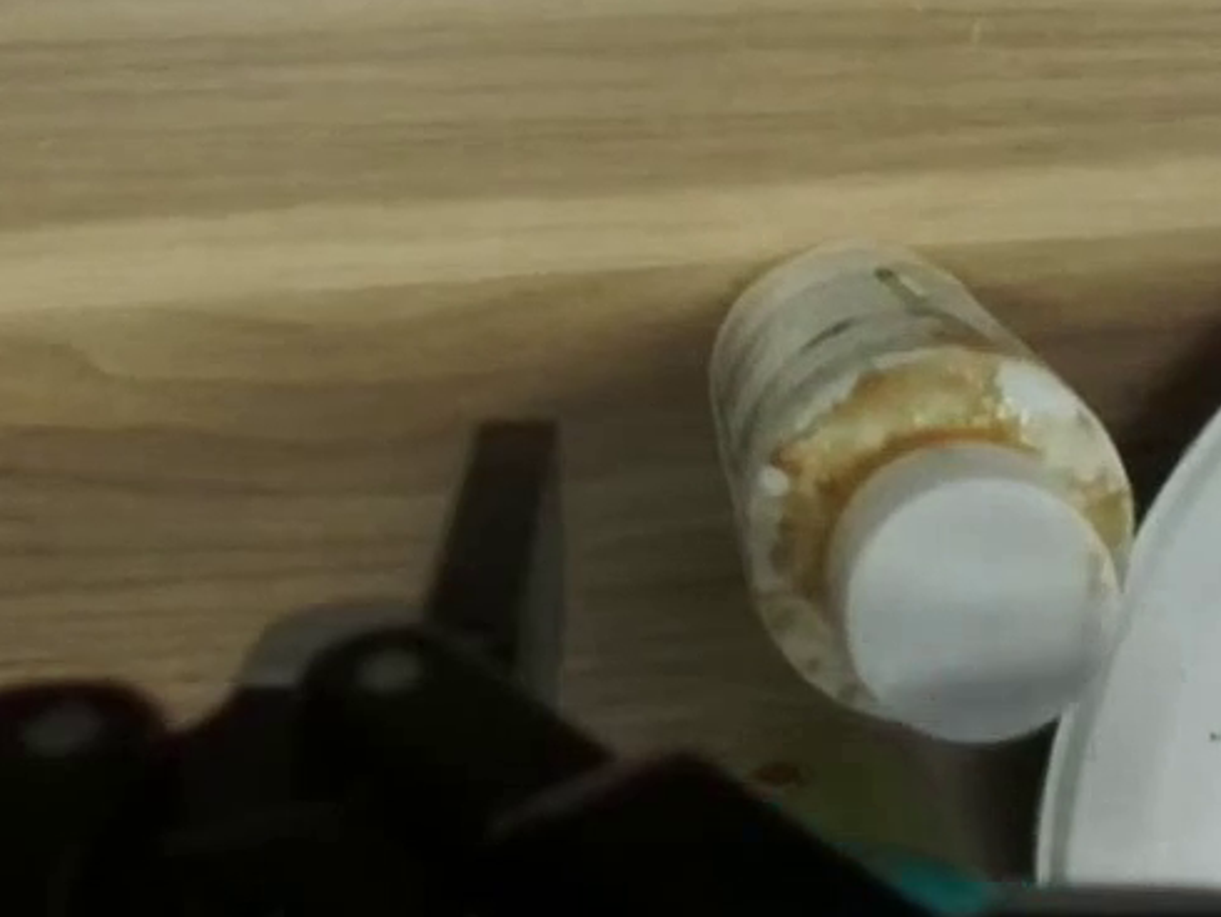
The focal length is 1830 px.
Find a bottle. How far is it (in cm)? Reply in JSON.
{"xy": [930, 489], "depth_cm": 17.0}
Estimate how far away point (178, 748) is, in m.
0.11
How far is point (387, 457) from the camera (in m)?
0.27
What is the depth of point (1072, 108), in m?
0.26
